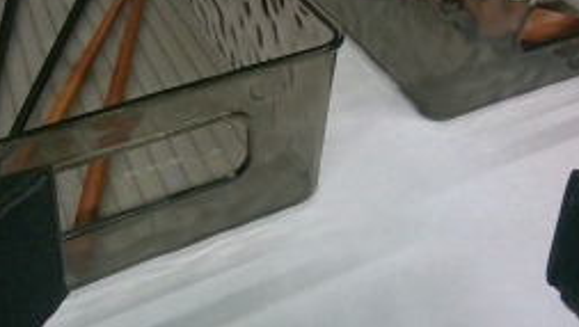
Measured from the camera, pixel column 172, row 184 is twenty-one centimetres away.
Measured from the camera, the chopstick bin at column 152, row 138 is fifteen centimetres away.
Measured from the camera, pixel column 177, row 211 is seventeen centimetres away.
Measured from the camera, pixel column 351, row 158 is twenty-three centimetres away.
